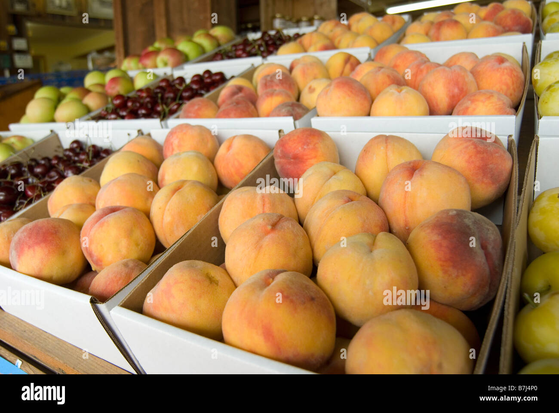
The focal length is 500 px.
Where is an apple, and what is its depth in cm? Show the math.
Pixel: (70, 111)
Opposite edges: (54, 115), (87, 107)
Size in pixels = √((87 − 54)² + (115 − 107)²) = 34 px
True size ≈ 7.5 cm
Distance from the camera = focal length × true size ÷ size in pixels = 500 × 7.5 ÷ 34 = 110.3 cm
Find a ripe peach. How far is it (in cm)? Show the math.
Pixel: (281, 318)
Opposite edges: (228, 300), (335, 338)
Size in pixels = √((335 − 228)² + (338 − 300)²) = 114 px
True size ≈ 7.6 cm
Distance from the camera = focal length × true size ÷ size in pixels = 500 × 7.6 ÷ 114 = 33.3 cm
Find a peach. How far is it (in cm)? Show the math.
Pixel: (408, 346)
Opposite edges: (350, 345), (468, 347)
Size in pixels = √((468 − 350)² + (347 − 345)²) = 118 px
True size ≈ 7.3 cm
Distance from the camera = focal length × true size ÷ size in pixels = 500 × 7.3 ÷ 118 = 30.9 cm
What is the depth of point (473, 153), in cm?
46.5
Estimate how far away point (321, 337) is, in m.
0.342
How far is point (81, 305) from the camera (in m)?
0.407
